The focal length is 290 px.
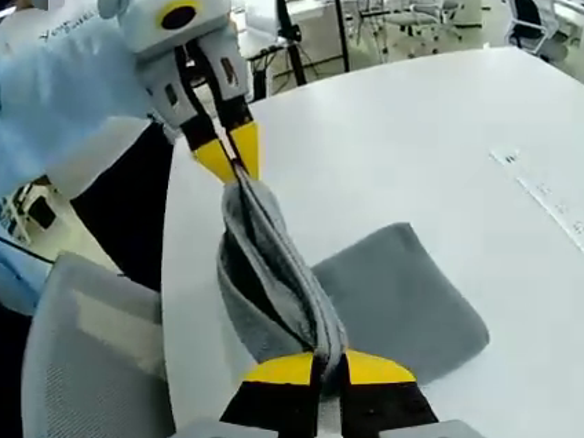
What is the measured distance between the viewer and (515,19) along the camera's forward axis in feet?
4.168

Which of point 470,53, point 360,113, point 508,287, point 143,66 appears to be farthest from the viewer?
point 470,53

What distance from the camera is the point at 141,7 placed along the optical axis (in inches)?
4.46

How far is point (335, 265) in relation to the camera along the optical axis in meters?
0.350

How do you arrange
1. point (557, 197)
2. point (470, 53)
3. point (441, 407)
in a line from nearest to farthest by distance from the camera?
point (441, 407)
point (557, 197)
point (470, 53)

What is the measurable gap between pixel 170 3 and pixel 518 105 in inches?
26.82

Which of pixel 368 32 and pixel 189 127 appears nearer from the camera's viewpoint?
pixel 189 127

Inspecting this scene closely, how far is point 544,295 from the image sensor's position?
0.768ft

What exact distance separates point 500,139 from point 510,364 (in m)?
0.394

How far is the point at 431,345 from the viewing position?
0.831 feet

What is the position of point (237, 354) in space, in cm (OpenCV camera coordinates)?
(-6.6, 15.7, 30.8)

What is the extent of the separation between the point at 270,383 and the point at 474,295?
0.932 feet

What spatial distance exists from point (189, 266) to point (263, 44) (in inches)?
24.33

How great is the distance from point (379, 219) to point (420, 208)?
0.061m

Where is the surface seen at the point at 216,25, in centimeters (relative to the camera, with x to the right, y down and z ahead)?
(-5.8, -14.0, 17.2)

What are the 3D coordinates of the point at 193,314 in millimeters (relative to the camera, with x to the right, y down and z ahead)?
(-134, 127, 360)

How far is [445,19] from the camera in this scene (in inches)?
103.84

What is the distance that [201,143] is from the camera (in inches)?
7.80

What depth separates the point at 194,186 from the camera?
0.549 metres

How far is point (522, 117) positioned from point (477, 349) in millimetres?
500

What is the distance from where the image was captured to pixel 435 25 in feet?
7.940

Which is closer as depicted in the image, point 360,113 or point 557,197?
point 557,197

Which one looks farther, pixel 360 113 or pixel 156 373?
pixel 360 113
